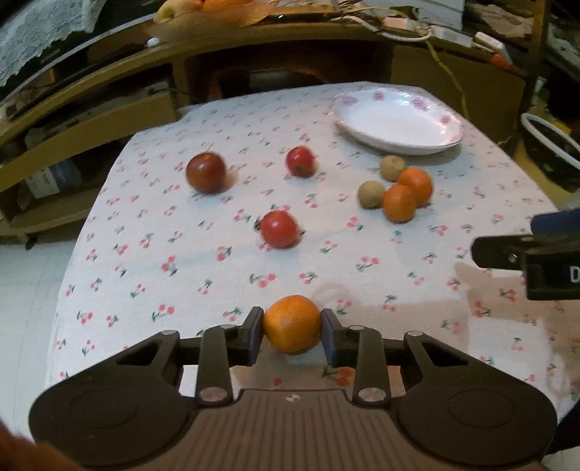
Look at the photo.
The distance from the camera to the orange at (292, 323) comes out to 5.4 inches.
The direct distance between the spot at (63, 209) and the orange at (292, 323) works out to 26.5 inches.
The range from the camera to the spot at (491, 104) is 17.9 inches.
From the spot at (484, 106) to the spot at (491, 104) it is 1.1 inches.
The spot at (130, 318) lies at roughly 6.8 inches from the camera.
